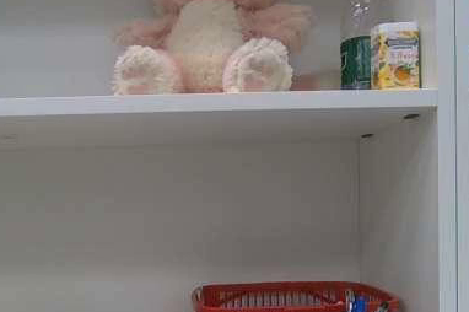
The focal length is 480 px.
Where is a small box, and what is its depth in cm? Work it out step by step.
Location: (394, 41)
Endpoints: (372, 56), (419, 55)
Size in pixels = √((419 − 372)² + (56 − 55)²) = 47 px
Actual size ≈ 4.8 cm
Depth = focal length × actual size / size in pixels = 480 × 4.8 / 47 = 49.0 cm
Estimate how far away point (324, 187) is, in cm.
72.6
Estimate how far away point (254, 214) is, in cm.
72.6
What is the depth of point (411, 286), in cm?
55.8
